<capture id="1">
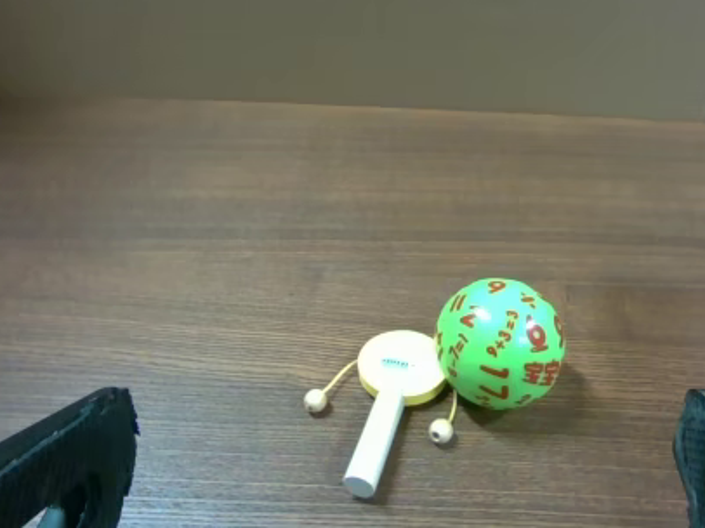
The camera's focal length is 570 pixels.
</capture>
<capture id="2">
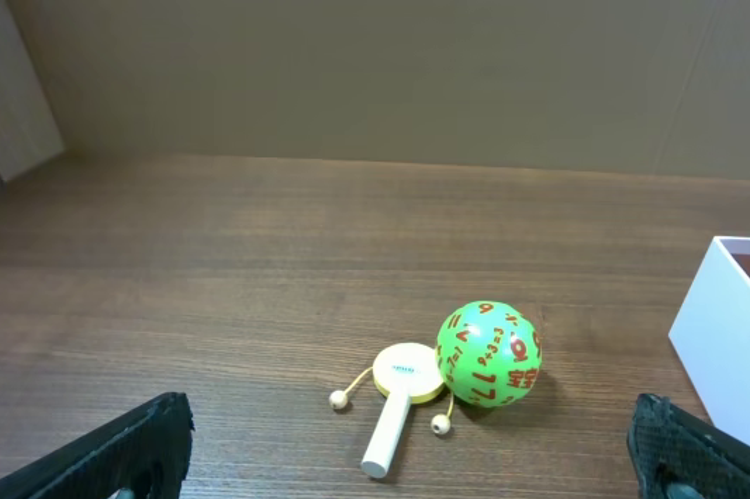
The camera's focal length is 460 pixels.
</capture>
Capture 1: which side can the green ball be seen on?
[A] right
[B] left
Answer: A
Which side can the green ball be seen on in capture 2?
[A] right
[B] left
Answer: A
